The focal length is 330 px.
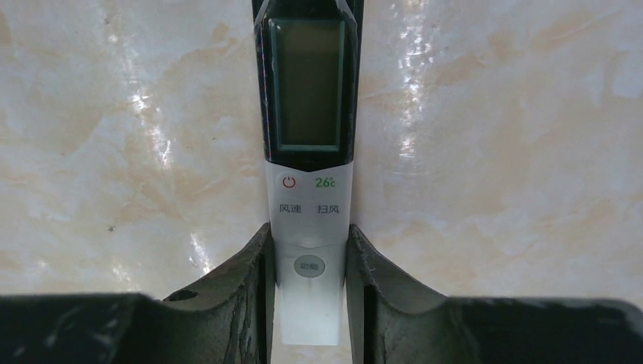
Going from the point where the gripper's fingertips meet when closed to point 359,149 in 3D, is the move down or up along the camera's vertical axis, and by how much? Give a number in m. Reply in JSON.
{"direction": "up", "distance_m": 0.034}

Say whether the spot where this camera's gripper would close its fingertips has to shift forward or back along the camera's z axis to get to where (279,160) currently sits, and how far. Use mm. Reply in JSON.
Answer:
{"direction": "back", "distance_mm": 39}

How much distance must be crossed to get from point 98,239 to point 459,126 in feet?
0.568

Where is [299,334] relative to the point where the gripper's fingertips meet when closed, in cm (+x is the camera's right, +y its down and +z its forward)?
(-0.6, 5.0, 0.4)

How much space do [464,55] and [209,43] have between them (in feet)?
0.287

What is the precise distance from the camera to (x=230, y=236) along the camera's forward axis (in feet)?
0.516

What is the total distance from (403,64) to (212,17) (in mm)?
66

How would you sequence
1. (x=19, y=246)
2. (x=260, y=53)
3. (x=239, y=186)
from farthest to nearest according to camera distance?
(x=19, y=246), (x=239, y=186), (x=260, y=53)

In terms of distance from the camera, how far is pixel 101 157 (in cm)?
13.5

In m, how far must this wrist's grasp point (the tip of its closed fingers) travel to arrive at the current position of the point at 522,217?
0.096

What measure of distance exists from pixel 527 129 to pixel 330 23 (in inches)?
3.49

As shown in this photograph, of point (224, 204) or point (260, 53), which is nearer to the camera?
point (260, 53)

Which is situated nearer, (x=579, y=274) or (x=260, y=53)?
(x=260, y=53)

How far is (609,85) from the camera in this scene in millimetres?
117

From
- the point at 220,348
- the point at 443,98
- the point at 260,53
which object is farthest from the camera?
the point at 443,98

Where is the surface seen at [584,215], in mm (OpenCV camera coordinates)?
(121, 14, 148)

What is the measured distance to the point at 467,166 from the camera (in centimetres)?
13.5

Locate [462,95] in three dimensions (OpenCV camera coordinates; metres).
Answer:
(0.052, -0.032, 0.120)

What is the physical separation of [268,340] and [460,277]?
10.8 centimetres

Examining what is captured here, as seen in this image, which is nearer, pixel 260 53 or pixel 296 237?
pixel 260 53

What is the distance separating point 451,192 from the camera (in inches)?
5.61

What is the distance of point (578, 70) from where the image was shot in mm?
114

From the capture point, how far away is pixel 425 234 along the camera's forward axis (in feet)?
0.509

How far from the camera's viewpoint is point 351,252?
0.125 m

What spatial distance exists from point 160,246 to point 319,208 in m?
0.093

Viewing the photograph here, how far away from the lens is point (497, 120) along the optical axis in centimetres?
12.4

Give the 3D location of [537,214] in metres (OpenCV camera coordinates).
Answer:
(0.099, 0.014, 0.148)
